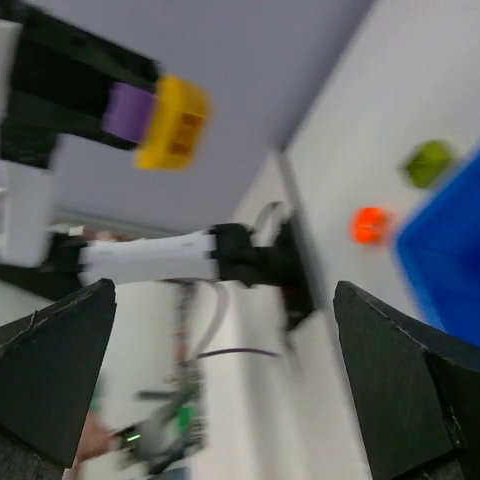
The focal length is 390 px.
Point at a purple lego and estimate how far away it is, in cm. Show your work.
Position in the image: (126, 117)
Endpoints: (119, 136), (135, 87)
Apparent size = √((135 - 119)² + (136 - 87)²) = 52 px
Physical size ≈ 3.2 cm
Distance from the camera = focal length · physical size / apparent size = 390 · 3.2 / 52 = 24.0 cm
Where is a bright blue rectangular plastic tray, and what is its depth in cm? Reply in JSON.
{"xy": [475, 249], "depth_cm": 36.0}
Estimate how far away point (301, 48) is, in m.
0.687
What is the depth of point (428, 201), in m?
0.323
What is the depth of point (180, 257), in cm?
58.5
